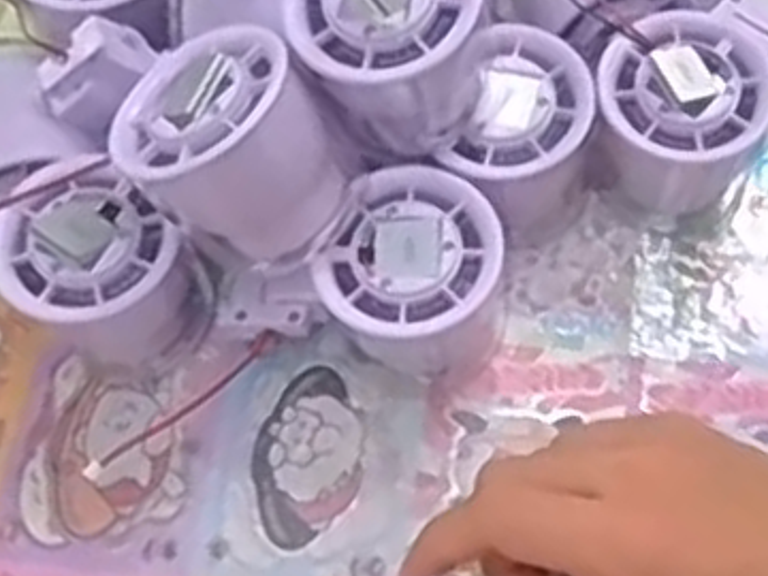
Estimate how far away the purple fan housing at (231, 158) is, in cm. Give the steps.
Edge pixels: (151, 66), (325, 230)
Real size ≈ 7.3 cm
Size in pixels = sqrt((325 - 151)^2 + (230 - 66)^2) = 239 px
Focal length ≈ 1340 px
Distance = focal length * real size / size in pixels = 1340 * 7.3 / 239 = 40.9 cm
